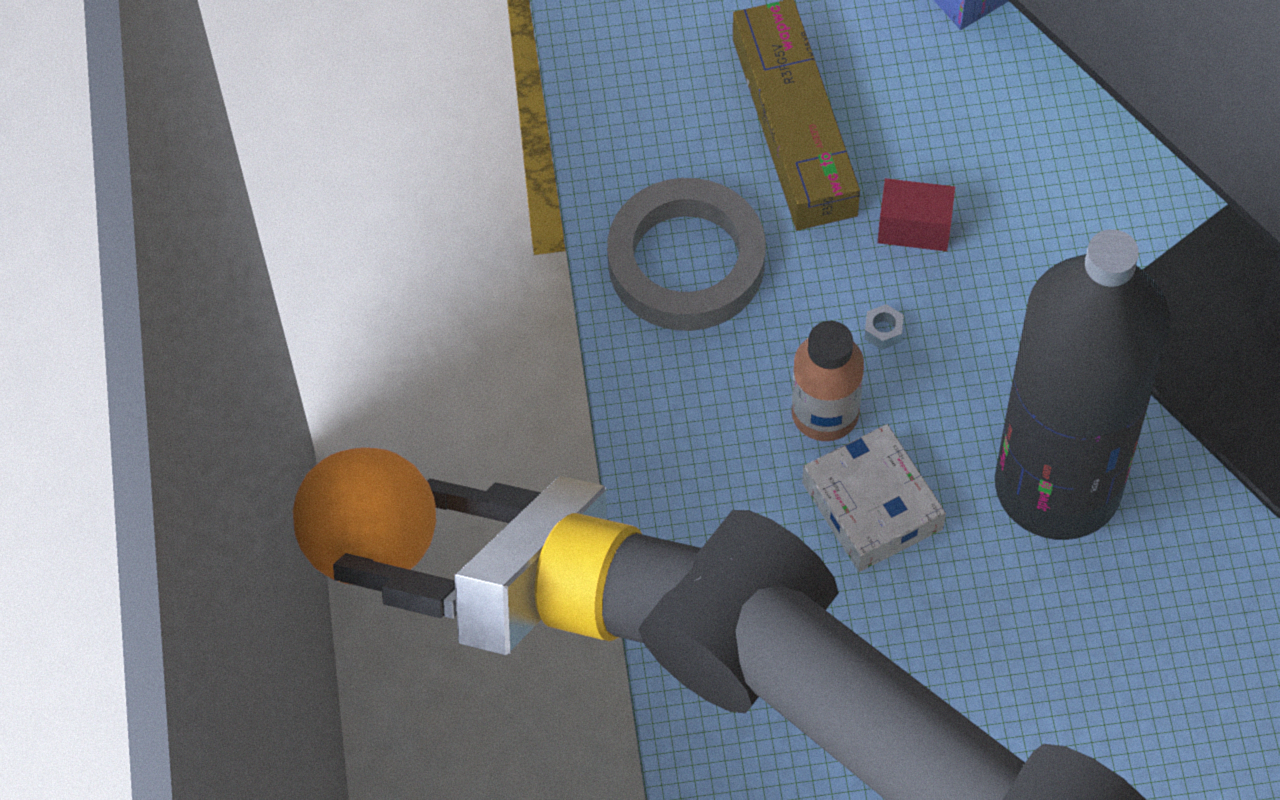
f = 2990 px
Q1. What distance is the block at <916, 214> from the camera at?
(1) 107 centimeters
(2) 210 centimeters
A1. 2

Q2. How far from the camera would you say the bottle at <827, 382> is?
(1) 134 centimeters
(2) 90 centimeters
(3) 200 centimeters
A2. 3

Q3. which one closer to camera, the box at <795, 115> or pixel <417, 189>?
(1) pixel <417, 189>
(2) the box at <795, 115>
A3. 2

